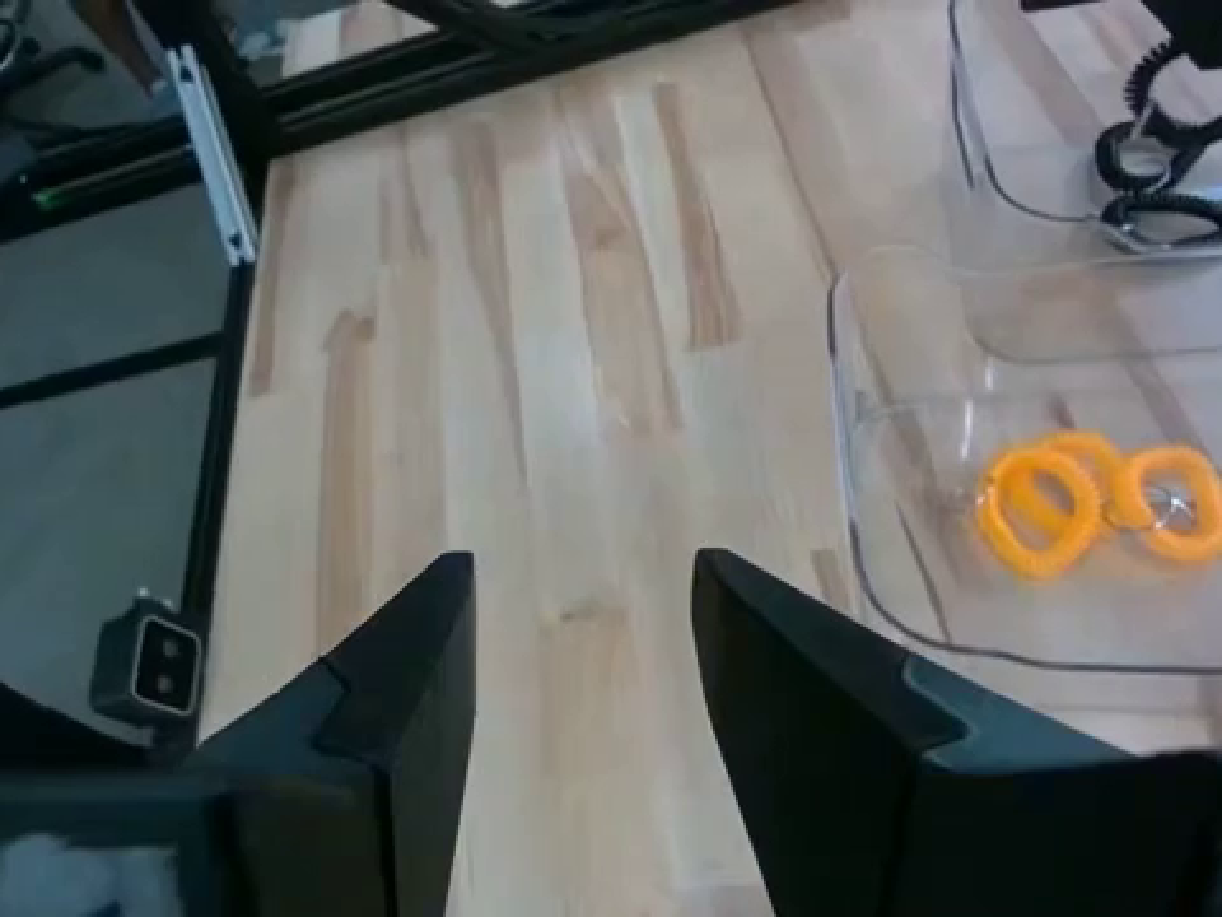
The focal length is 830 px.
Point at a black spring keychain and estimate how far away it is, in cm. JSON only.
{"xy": [1149, 194], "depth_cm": 41.9}
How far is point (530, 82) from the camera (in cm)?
62.4
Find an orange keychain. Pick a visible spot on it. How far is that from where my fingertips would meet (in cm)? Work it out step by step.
Where the fingertips would meet: at (600, 593), depth ≈ 10.9 cm
Orange keychain: at (1037, 561), depth ≈ 34.8 cm
Ahead = object depth - fingertip depth = 34.8 - 10.9 = 23.9 cm
Right of the fingertips ≈ 20.9 cm
Down from the fingertips ≈ 2.8 cm
Total distance = √(ahead² + right² + down²) = √(23.9² + 20.9² + 2.8²) = 31.9 cm
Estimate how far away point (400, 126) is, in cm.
64.1
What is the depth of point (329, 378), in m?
0.528
